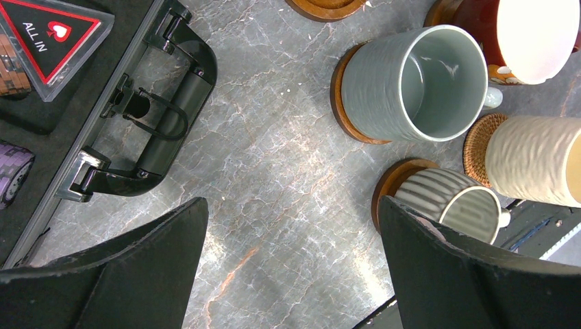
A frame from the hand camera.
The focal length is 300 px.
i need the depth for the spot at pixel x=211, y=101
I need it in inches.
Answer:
Around 10.6 in.
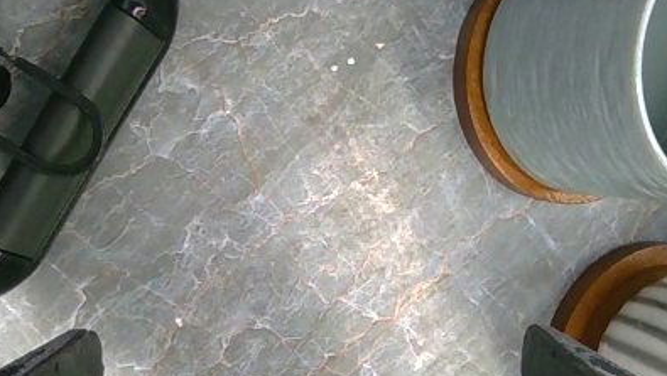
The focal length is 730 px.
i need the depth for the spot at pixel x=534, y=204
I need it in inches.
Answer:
Around 12.9 in.
